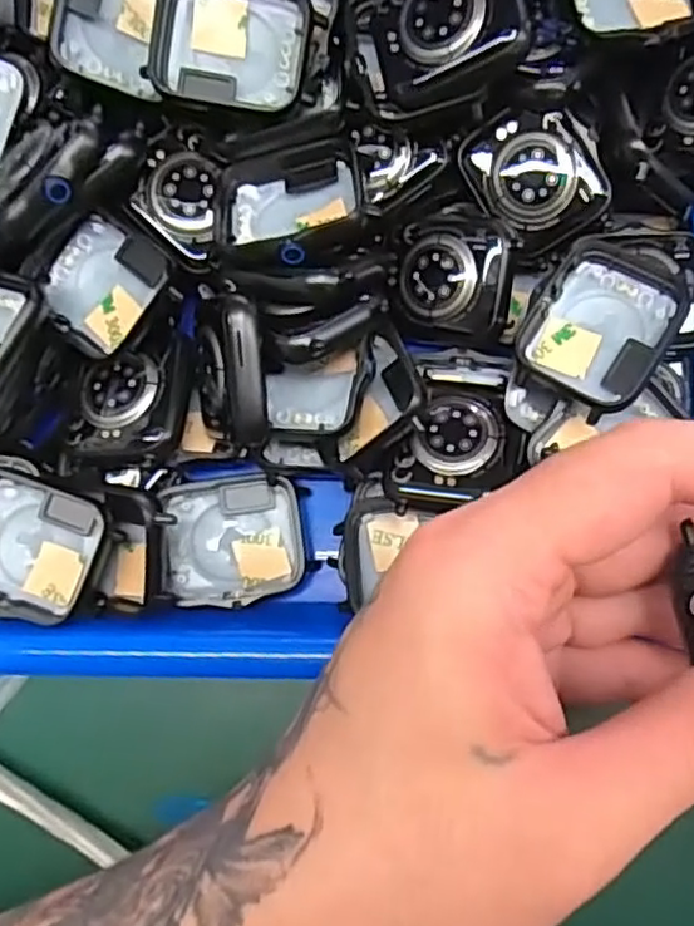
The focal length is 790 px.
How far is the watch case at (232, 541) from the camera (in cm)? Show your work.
Endpoints: (162, 540), (305, 541)
True span ~ 4.3 cm
Apparent span = sqrt((305 - 162)**2 + (541 - 540)**2) = 143 px
Depth = focal length * true span / apparent span = 790 * 4.3 / 143 = 23.8 cm
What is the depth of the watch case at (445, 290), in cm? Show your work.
Endpoints: (451, 216), (451, 344)
True span ~ 3.9 cm
Apparent span = 344 - 216 = 128 px
Depth = focal length * true span / apparent span = 790 * 3.9 / 128 = 24.1 cm
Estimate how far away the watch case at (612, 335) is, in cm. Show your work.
Endpoints: (643, 256), (566, 394)
True span ~ 4.4 cm
Apparent span = sqrt((643 - 566)**2 + (394 - 256)**2) = 158 px
Depth = focal length * true span / apparent span = 790 * 4.4 / 158 = 22.0 cm
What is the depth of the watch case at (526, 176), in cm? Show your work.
Endpoints: (496, 117), (576, 235)
True span ~ 4.2 cm
Apparent span = sqrt((576 - 496)**2 + (235 - 117)**2) = 143 px
Depth = focal length * true span / apparent span = 790 * 4.2 / 143 = 23.2 cm
